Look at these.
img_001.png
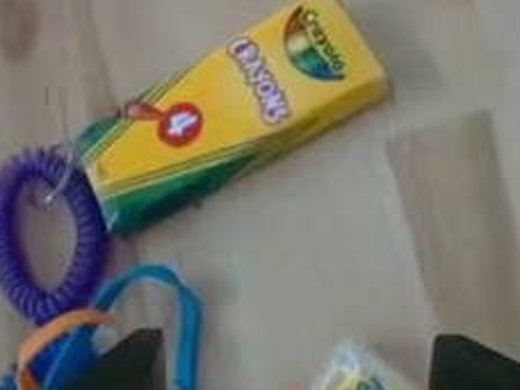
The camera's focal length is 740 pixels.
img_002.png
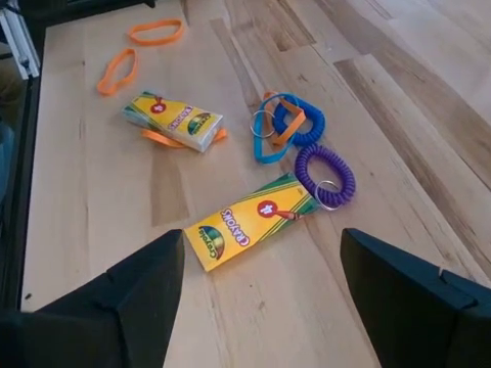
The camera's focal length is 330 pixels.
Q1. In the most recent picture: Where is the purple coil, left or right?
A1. right

